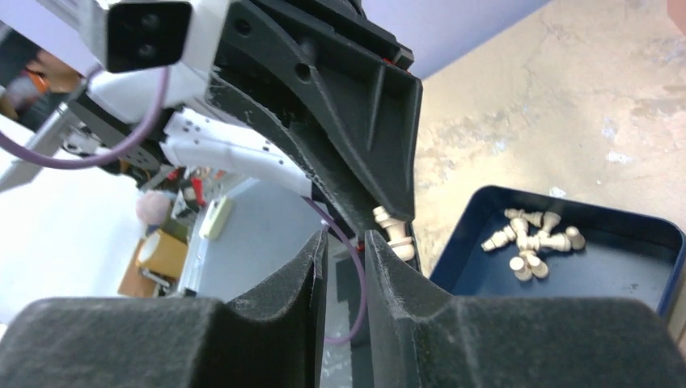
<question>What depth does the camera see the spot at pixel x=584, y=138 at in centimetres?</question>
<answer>40.7</answer>
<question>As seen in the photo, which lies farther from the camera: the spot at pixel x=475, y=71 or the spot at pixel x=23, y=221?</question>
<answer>spot at pixel x=23, y=221</answer>
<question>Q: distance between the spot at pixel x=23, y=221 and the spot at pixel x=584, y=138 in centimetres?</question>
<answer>295.9</answer>
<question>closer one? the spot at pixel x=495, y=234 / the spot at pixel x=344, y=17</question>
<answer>spot at pixel x=344, y=17</answer>
